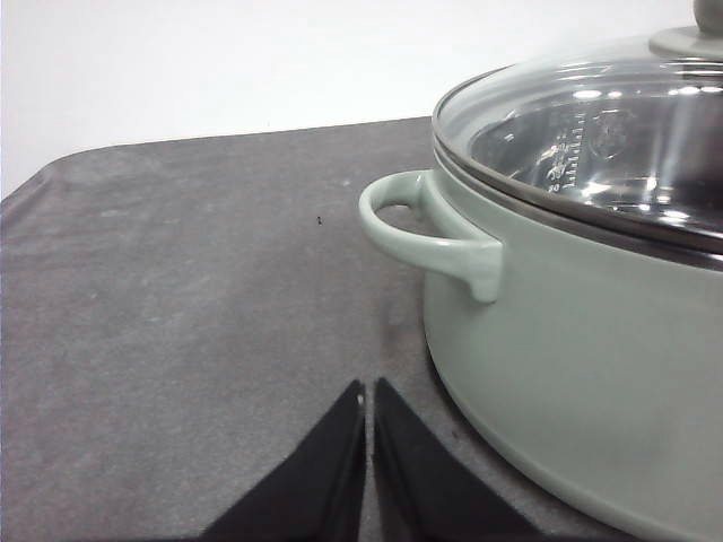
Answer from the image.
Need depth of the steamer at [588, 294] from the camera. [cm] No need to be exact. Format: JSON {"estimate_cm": 15}
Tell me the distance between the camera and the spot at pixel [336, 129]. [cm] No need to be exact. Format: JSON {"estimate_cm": 71}
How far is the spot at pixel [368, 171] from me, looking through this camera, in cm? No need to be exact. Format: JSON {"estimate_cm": 57}
